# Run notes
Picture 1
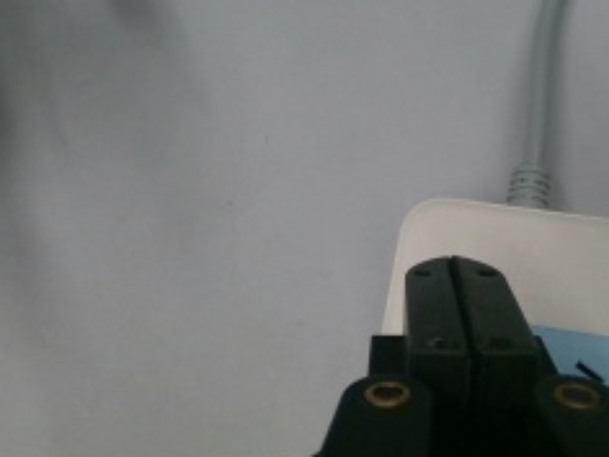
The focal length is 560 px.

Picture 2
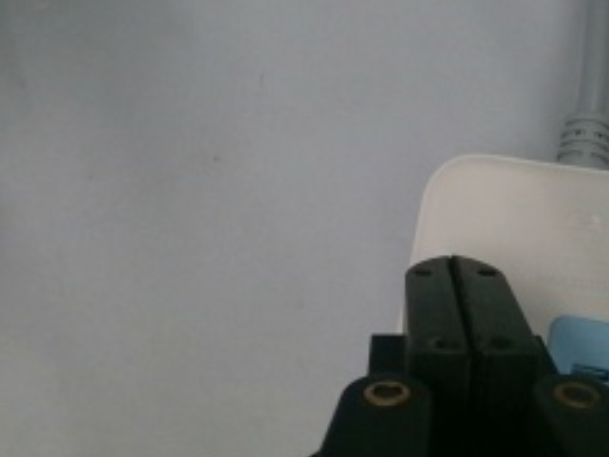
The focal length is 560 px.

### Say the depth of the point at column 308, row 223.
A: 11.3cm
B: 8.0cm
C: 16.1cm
C

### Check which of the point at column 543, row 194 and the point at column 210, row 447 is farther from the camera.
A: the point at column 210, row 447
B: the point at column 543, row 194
A

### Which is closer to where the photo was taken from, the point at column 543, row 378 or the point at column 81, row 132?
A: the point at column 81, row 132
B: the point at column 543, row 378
B

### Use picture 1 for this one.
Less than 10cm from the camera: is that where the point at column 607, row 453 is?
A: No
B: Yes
B

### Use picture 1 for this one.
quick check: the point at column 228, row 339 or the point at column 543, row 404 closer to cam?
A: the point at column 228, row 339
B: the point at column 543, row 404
B

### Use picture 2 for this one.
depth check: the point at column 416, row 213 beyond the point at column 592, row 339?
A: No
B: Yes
B

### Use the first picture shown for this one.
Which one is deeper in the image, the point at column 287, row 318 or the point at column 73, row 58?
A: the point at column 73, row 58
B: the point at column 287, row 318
A

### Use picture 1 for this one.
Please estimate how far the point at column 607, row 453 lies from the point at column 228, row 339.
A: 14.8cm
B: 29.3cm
A

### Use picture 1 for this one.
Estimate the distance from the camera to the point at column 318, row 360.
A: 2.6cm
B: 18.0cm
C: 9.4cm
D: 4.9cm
B

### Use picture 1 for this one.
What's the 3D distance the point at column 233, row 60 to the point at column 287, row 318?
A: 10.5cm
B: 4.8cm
A

